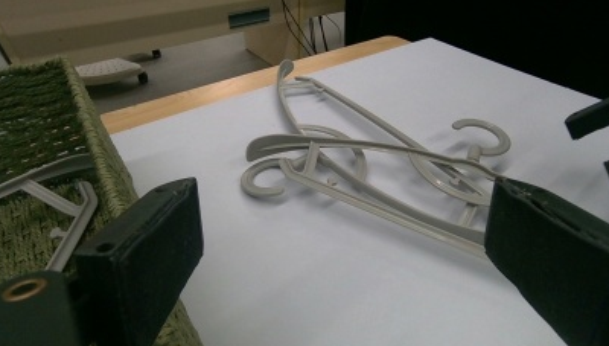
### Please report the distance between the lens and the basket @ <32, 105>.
283 millimetres.

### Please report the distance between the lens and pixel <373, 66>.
564 millimetres.

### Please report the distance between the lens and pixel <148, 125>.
417 millimetres.

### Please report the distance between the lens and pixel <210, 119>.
429 millimetres.

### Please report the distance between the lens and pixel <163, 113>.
468 millimetres.

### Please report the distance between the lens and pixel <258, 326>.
231 millimetres.

